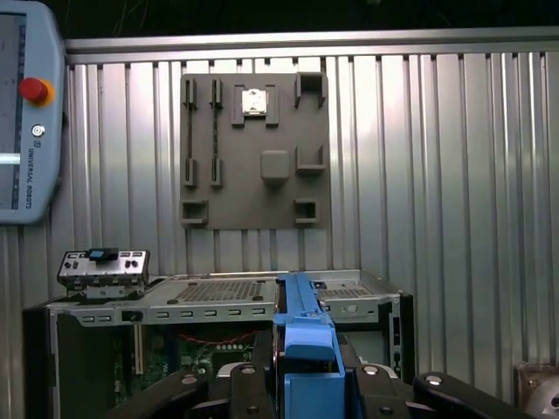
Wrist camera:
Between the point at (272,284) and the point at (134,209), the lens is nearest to the point at (272,284).
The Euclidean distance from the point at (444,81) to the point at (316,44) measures 19 centimetres.
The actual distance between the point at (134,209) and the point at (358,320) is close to 34 centimetres.
